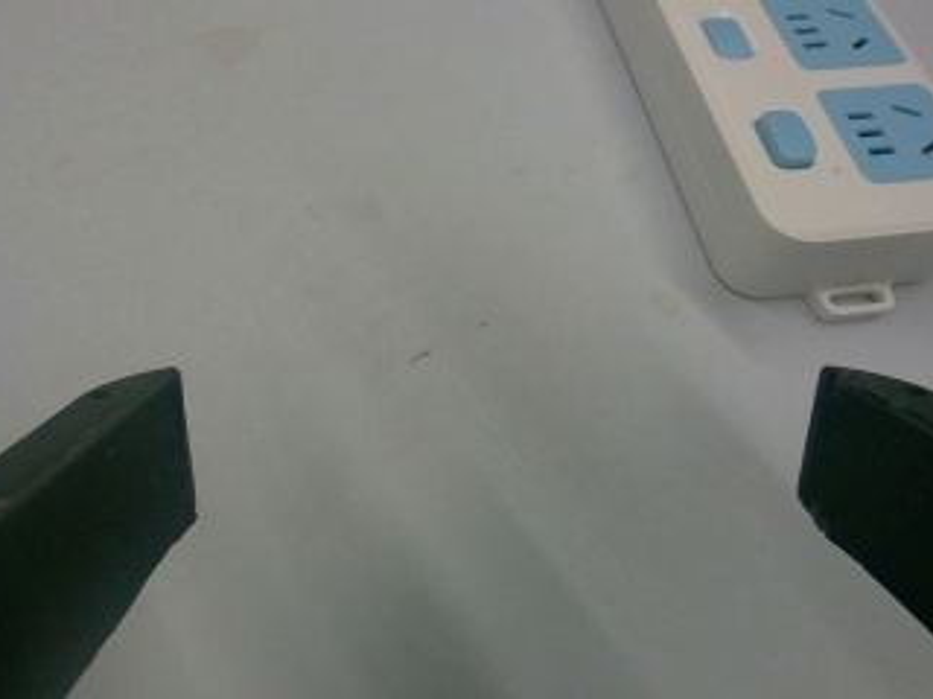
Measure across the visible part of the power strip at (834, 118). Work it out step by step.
Physical size ≈ 7.5 cm
Edge pixels: (678, 184), (928, 79)
Size in the image = √((928 − 678)² + (184 − 79)²) = 271 px
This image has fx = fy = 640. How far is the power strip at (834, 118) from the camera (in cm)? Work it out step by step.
Depth = focal length × physical size / size in the image = 640 × 7.5 / 271 = 17.7 cm
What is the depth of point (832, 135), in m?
0.168
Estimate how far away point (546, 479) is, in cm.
15.2
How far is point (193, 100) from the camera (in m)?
0.206
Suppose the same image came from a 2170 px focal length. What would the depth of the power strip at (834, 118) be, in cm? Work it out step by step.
Depth = focal length × physical size / size in the image = 2170 × 7.5 / 271 = 60.1 cm
